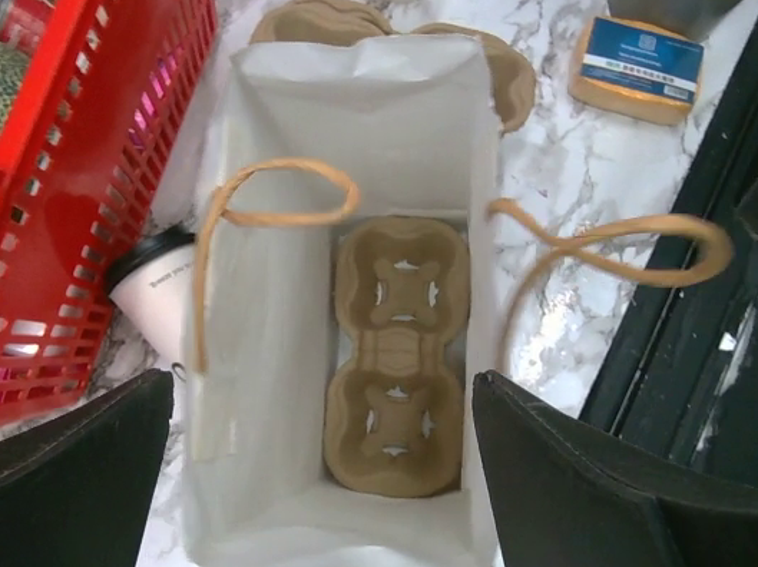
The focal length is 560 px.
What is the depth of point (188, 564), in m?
0.460
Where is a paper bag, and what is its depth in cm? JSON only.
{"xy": [390, 110], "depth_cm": 33.3}
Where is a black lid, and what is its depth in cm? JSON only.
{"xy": [155, 246], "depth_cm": 41.6}
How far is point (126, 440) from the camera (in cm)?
11.8
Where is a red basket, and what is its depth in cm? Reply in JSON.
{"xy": [7, 325], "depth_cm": 32.4}
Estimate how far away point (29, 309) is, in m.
0.342
